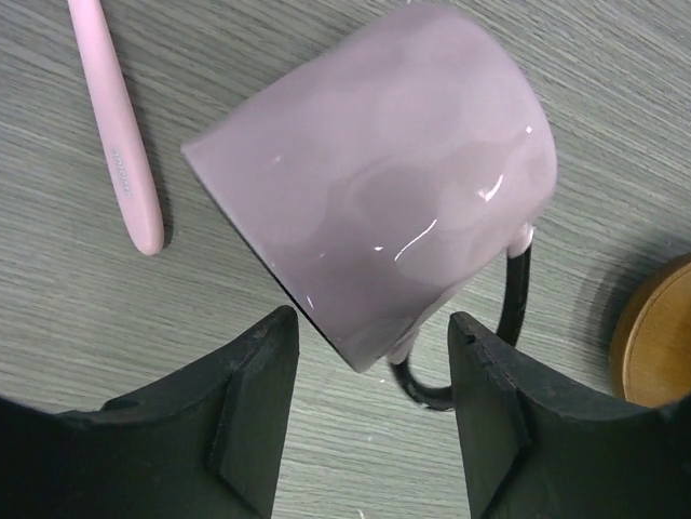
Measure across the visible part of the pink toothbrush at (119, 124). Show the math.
Actual span ≈ 1.3 cm
Edges: (98, 131), (135, 120)
Span in pixels = √((135 − 98)² + (131 − 120)²) = 39 px
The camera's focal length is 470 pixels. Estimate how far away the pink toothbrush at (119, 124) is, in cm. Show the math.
Depth = focal length × actual span / span in pixels = 470 × 1.3 / 39 = 15.7 cm
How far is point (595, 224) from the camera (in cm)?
23.3
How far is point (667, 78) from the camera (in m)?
0.23
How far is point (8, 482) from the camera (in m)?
0.04
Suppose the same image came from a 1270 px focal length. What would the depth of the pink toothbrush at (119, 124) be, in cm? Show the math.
Depth = focal length × actual span / span in pixels = 1270 × 1.3 / 39 = 42.3 cm
